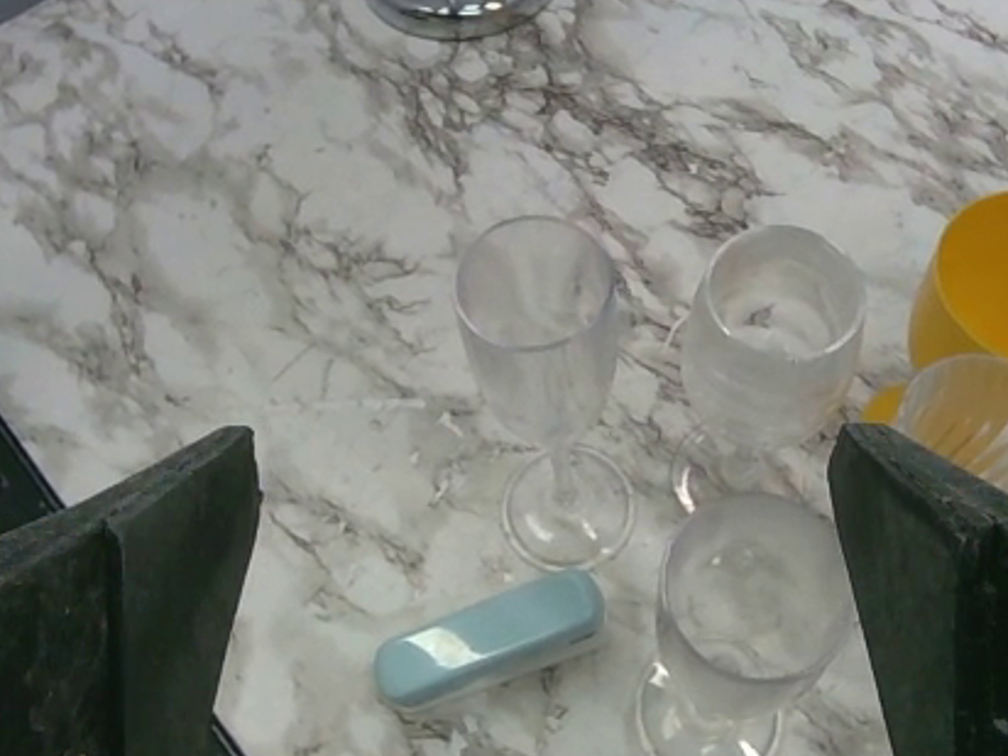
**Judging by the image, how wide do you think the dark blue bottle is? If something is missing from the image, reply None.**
None

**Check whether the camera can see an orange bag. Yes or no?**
no

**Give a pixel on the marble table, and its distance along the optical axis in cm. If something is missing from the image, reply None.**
(172, 170), 62.0 cm

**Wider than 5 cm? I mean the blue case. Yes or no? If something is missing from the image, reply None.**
no

